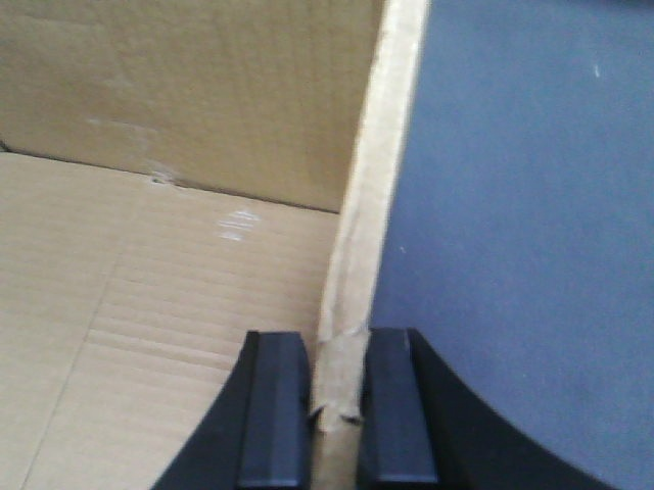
Comparing the spot at pixel (268,204) and the spot at pixel (636,252), the more distant object is the spot at pixel (636,252).
The depth of the spot at pixel (541,340) minus the depth of the spot at pixel (435,441) comes out to 370 millimetres.
The depth of the spot at pixel (8,387) is 299 millimetres.
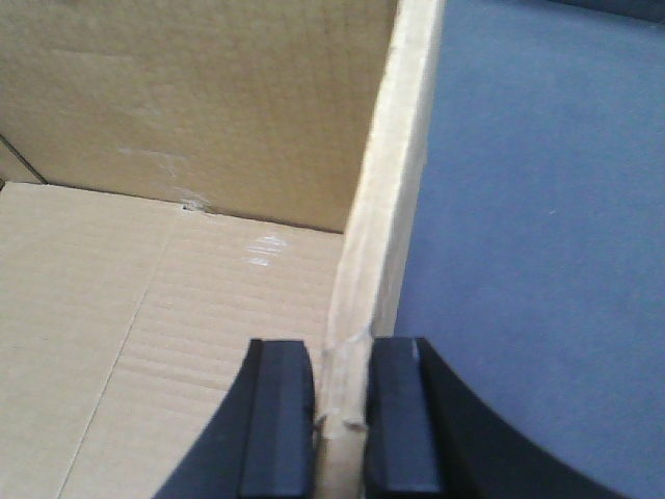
Comparing the spot at pixel (331,340) and the spot at pixel (254,197), the more distant object is the spot at pixel (254,197).
The depth of the spot at pixel (418,305) minus the depth of the spot at pixel (376,59) comes out to 249 millimetres.
The depth of the spot at pixel (413,21) is 123 millimetres.
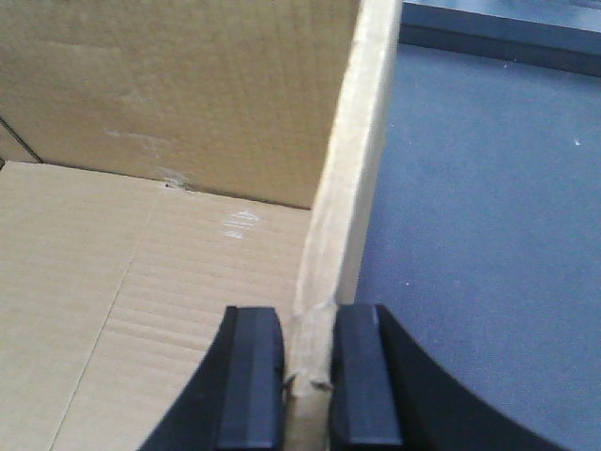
Comparing the spot at pixel (380,332) and the spot at pixel (359,55), the more distant object is the spot at pixel (359,55).
The depth of the spot at pixel (593,261) minus the depth of the spot at pixel (161,401) comes out to 276 millimetres.
The depth of the spot at pixel (172,377) is 284 millimetres.
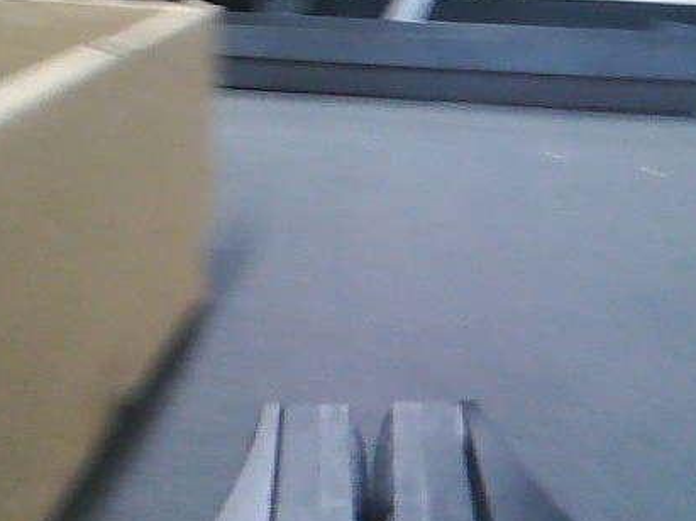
Comparing the spot at pixel (0,122) and the spot at pixel (293,372), the more distant object is the spot at pixel (293,372).
The depth of the spot at pixel (158,222) minus the depth of the spot at pixel (276,428) comes out to 323 millimetres.
The depth of the spot at pixel (434,367) is 488 millimetres.
